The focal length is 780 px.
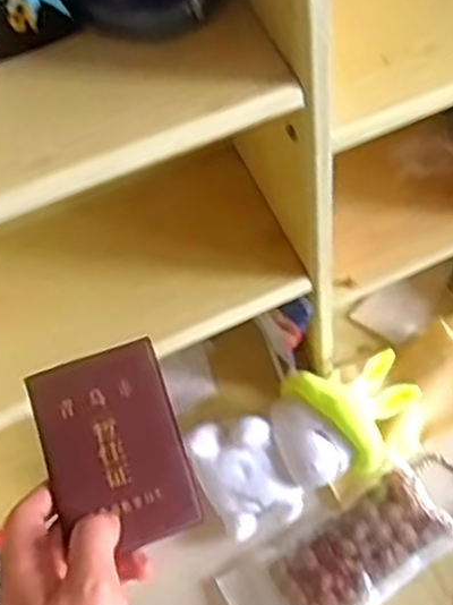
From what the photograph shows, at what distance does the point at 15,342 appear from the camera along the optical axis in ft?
2.058

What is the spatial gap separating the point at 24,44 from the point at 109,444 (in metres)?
0.220

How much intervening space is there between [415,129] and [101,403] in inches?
14.26

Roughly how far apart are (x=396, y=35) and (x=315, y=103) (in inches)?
4.45

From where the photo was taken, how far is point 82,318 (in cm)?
63.4

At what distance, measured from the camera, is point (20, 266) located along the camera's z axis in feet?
2.063

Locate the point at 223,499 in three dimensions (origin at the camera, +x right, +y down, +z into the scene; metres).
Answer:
(0.000, 0.167, 0.688)

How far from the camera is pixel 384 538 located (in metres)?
0.671

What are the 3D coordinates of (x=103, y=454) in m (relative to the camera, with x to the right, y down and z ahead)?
(-0.064, 0.080, 0.437)

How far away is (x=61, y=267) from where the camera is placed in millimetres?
632

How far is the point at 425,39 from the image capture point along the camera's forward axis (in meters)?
0.482

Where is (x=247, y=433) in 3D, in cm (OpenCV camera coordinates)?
(1.9, 10.9, 67.2)

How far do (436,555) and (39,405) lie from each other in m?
0.387

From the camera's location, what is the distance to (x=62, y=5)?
16.36 inches

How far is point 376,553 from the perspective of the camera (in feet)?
2.191

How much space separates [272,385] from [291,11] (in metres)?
0.460

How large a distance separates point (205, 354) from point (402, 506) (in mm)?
245

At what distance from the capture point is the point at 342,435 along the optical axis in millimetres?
663
